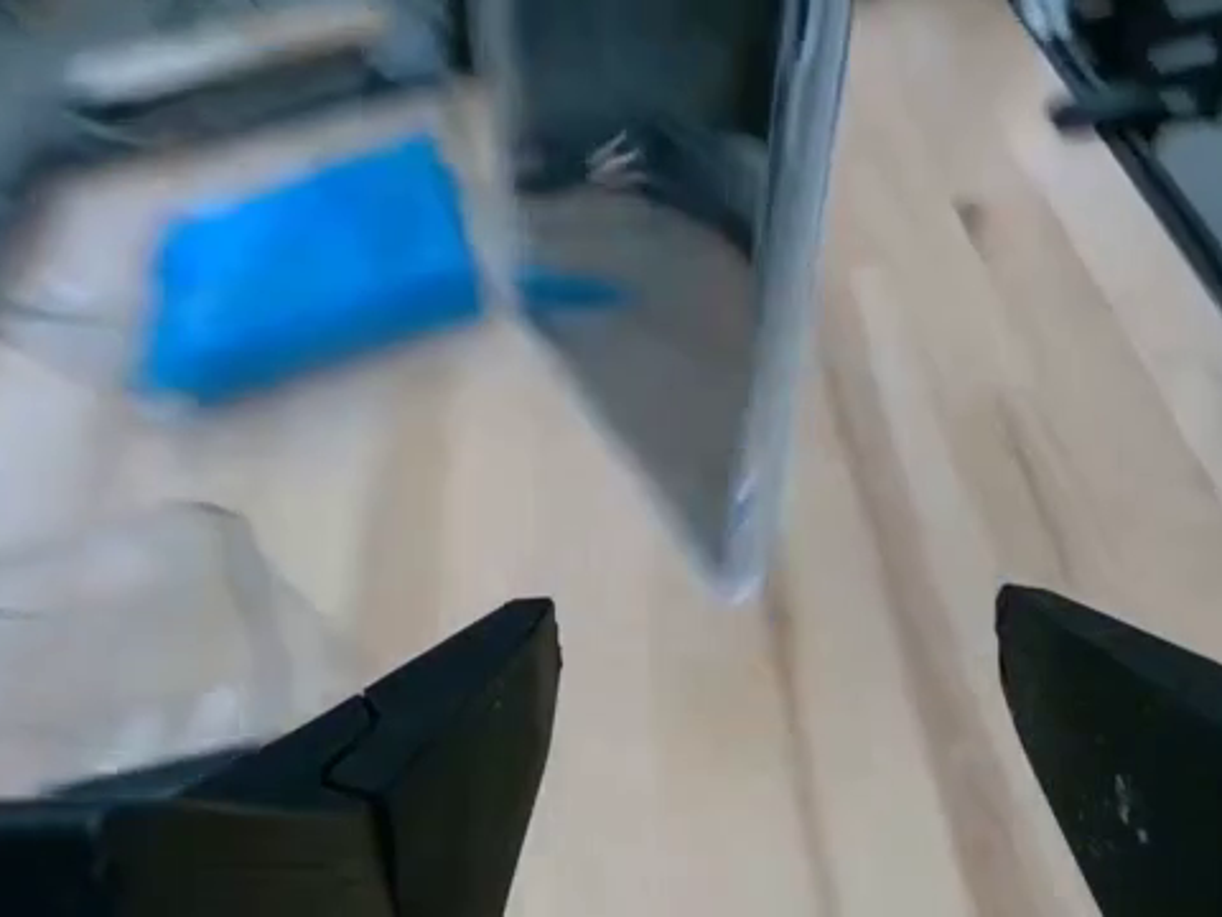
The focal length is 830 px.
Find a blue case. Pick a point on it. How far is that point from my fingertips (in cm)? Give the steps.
Where the fingertips would meet: pixel (771, 610), depth ~ 11.0 cm
Blue case: pixel (311, 271), depth ~ 49.0 cm
Forward = object depth - fingertip depth = 49.0 - 11.0 = 38.0 cm
Right of the fingertips ~ -23.9 cm
Down from the fingertips ~ -13.6 cm
Straight-line distance = sqrt(forward**2 + right**2 + down**2) = sqrt(38.0**2 + (-23.9)**2 + (-13.6)**2) = 46.9 cm
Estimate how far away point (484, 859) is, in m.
0.080
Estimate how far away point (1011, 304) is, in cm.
43.3
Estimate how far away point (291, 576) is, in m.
0.405
